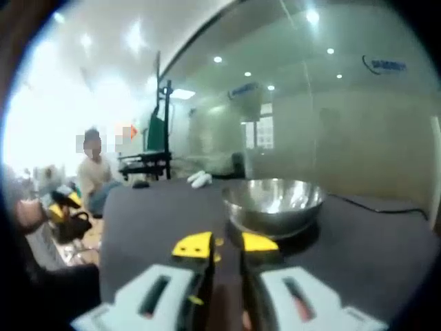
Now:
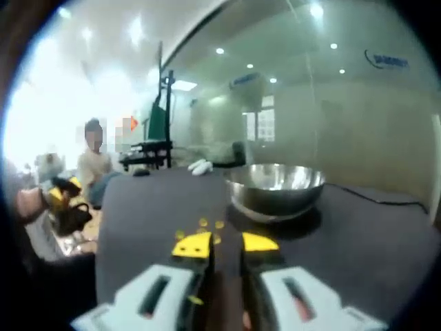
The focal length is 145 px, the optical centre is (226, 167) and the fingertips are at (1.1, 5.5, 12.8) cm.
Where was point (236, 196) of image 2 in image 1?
[235, 215]
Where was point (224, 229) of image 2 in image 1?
[224, 246]
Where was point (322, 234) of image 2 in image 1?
[322, 246]
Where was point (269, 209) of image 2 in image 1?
[266, 230]
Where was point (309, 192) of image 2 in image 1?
[306, 212]
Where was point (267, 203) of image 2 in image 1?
[265, 224]
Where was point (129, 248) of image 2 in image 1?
[131, 260]
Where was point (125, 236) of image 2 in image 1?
[126, 248]
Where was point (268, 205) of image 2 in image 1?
[267, 225]
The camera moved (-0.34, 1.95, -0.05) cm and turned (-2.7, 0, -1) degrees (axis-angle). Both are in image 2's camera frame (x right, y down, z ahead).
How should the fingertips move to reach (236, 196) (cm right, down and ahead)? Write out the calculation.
In image 1: (235, 215)
Lens distortion: too large to triangulate
Depth by eye ≈ 22.0 cm
Right of the camera = (x - centre x) · depth / focal length = (236 - 226) · 22.0 / 145 = 1.5 cm
Down from the camera = (y - centre y) · depth / focal length = (196 - 167) · 22.0 / 145 = 4.4 cm
Offset = (right, down, depth) - fingertips = (1.5, 4.4, 22.0) - (1.1, 5.5, 12.8) = (0.4, -1.1, 9.2) cm
Between the fingers? no
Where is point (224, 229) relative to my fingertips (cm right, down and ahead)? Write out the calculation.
In image 1: (224, 246)
Lens distortion: too large to triangulate
Depth by eye ≈ 23.5 cm
Right of the camera ≈ -0.3 cm
Down from the camera ≈ 10.8 cm
Offset = (right, down, depth) - fingertips = (-0.3, 10.8, 23.5) - (1.1, 5.5, 12.8) = (-1.4, 5.3, 10.7) cm
Between the fingers? no
